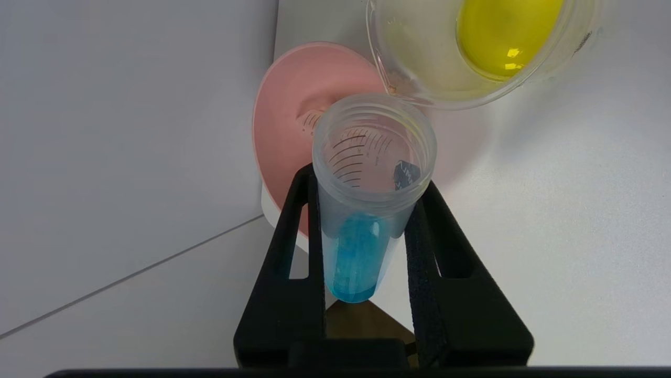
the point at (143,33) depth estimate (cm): 24.4
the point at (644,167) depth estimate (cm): 19.4
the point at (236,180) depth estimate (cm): 38.5
